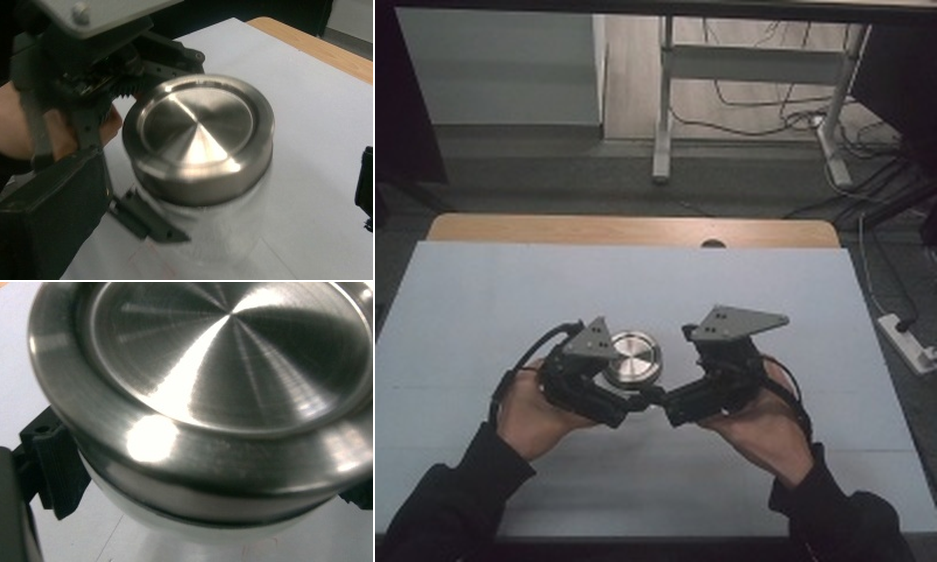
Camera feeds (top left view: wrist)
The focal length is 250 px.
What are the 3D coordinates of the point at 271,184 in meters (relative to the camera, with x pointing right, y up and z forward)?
(0.097, -0.050, 0.281)

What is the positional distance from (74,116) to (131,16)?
0.161ft

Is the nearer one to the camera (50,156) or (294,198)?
(50,156)

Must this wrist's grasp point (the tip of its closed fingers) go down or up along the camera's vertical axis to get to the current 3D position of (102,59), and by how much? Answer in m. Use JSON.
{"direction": "up", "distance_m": 0.044}

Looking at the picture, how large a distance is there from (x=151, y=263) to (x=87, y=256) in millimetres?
66

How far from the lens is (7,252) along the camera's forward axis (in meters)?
0.067

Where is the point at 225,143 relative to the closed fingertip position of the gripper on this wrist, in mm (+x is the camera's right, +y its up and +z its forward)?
(-4, 5, -21)

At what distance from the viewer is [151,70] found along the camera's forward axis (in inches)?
5.93

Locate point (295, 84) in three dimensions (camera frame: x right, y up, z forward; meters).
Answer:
(0.177, 0.090, 0.396)

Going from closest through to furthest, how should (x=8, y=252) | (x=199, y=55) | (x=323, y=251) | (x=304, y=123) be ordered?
(x=8, y=252) → (x=199, y=55) → (x=323, y=251) → (x=304, y=123)

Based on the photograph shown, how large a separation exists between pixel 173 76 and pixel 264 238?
0.591 ft

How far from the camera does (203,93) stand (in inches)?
4.33

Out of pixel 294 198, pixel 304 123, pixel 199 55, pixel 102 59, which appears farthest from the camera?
pixel 304 123

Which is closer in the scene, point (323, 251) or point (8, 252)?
point (8, 252)

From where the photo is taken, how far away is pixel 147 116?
0.330ft

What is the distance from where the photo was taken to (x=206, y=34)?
538 millimetres

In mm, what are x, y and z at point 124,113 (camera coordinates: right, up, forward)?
(-93, 40, 391)

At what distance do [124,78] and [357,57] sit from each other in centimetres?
50.2

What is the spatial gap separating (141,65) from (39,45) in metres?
0.052

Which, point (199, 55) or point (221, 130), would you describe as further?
point (199, 55)

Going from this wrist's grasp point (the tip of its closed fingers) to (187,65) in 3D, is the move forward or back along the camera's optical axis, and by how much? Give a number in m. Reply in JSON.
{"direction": "forward", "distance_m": 0.061}

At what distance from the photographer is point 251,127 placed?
0.312 feet

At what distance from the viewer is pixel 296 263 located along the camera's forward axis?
0.223 m

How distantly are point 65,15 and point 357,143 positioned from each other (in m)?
0.342

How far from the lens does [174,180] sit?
83mm

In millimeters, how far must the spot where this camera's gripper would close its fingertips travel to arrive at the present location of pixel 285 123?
262

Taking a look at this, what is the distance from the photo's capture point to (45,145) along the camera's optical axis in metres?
0.096
